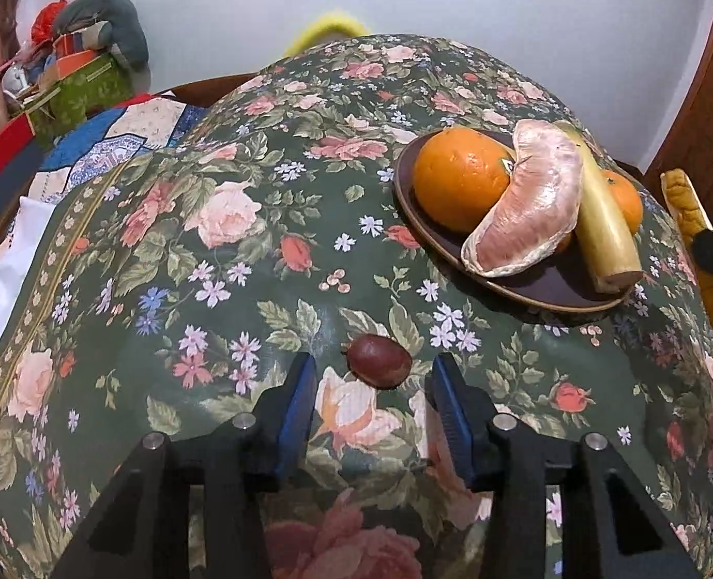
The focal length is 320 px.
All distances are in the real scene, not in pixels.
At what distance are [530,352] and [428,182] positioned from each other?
0.104 meters

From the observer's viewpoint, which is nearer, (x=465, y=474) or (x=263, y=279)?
(x=465, y=474)

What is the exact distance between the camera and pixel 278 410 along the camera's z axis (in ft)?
0.284

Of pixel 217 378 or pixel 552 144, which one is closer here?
pixel 217 378

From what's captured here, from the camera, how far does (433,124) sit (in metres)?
0.325

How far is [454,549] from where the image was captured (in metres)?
0.081

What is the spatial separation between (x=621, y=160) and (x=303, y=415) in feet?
8.063

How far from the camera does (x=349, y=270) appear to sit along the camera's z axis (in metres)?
0.159

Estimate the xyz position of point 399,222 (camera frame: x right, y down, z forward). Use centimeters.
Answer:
(2.5, -3.9, 18.1)

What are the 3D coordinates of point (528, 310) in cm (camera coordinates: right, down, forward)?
(9.3, 1.2, 15.5)

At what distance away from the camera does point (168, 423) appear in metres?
0.098

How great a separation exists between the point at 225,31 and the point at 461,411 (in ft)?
5.002

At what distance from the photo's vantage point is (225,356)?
0.122 meters

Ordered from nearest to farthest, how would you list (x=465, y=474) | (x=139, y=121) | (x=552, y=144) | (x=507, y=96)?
(x=465, y=474) < (x=552, y=144) < (x=507, y=96) < (x=139, y=121)

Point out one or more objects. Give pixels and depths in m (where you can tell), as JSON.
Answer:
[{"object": "pale banana", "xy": [602, 216], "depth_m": 0.136}, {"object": "floral tablecloth", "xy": [210, 268], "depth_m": 0.148}, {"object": "large orange", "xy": [457, 180], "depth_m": 0.150}, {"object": "smaller orange", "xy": [625, 201], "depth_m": 0.153}, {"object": "peeled pomelo segment", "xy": [530, 216], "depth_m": 0.135}, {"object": "brown plate", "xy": [545, 294]}]

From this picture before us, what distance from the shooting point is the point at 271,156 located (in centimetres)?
21.2

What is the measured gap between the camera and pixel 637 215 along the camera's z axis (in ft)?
0.510

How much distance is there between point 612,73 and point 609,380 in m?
1.942
